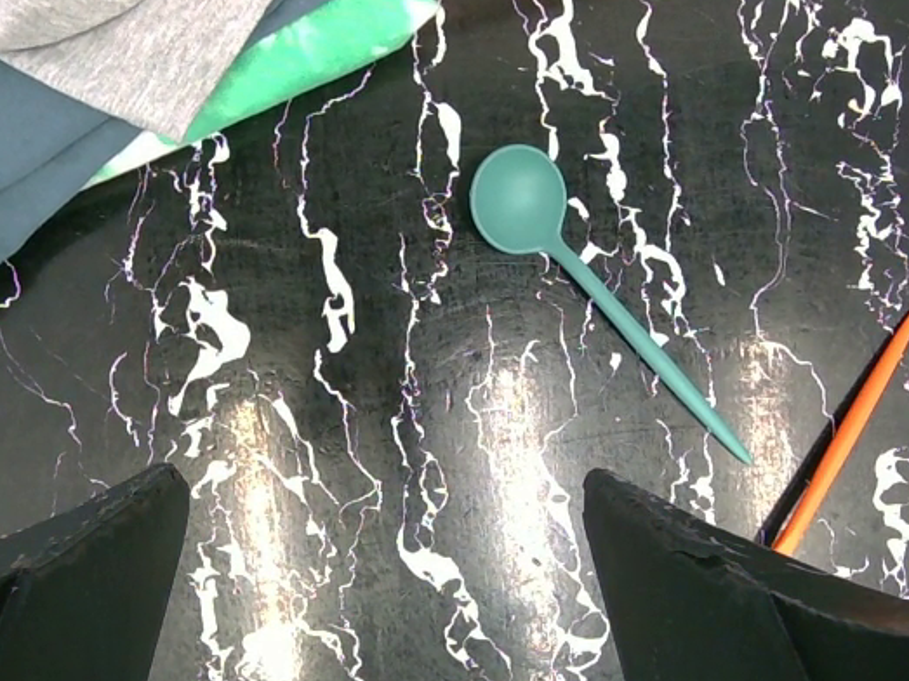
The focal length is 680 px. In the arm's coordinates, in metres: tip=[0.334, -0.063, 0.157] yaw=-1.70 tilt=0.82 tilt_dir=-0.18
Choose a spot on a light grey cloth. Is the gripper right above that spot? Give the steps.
Light grey cloth: at (136, 44)
Spot straight below the gripper: (377, 426)
Gap right in the image ≈ -0.085 m
Gap up in the image ≈ 0.137 m
Image right, in the arm's axes = (cos(yaw), sin(yaw)) = (cos(-1.70), sin(-1.70)) = (-0.129, -0.992)
Image up, in the arm's axes = (-sin(yaw), cos(yaw)) = (0.992, -0.129)
Move = gap right × image right + gap up × image up = -0.085 × (-0.129, -0.992) + 0.137 × (0.992, -0.129) = (0.147, 0.067) m
Goal = tip + move = (0.334, -0.063) + (0.147, 0.067) = (0.481, 0.004) m
Length of the move = √(0.147² + 0.067²) = 0.162 m
Lined up (within 0.02 m)? 0.162 ≥ 0.02, so no
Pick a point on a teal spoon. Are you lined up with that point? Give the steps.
Teal spoon: at (518, 195)
Spot straight below the gripper: (377, 426)
Gap right in the image ≈ 0.057 m
Gap up in the image ≈ 0.097 m
Image right, in the arm's axes = (cos(yaw), sin(yaw)) = (cos(-1.70), sin(-1.70)) = (-0.129, -0.992)
Image up, in the arm's axes = (-sin(yaw), cos(yaw)) = (0.992, -0.129)
Move = gap right × image right + gap up × image up = 0.057 × (-0.129, -0.992) + 0.097 × (0.992, -0.129) = (0.089, -0.069) m
Goal = tip + move = (0.334, -0.063) + (0.089, -0.069) = (0.423, -0.132) m
Length of the move = √(0.089² + (-0.069)²) = 0.113 m
Lined up (within 0.02 m)? 0.113 ≥ 0.02, so no
